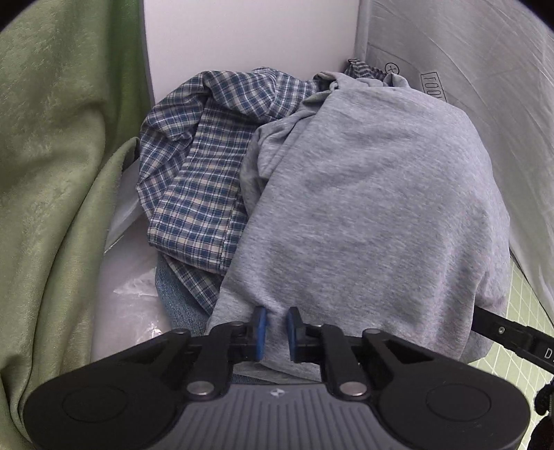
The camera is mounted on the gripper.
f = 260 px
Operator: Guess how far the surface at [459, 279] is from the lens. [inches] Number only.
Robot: 5.3
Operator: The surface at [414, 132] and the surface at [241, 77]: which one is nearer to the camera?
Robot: surface at [414, 132]
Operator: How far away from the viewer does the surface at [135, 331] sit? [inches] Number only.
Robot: 7.3
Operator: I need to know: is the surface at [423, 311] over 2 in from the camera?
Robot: yes
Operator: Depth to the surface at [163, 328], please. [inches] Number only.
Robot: 7.5
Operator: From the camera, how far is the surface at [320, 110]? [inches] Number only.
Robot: 6.0
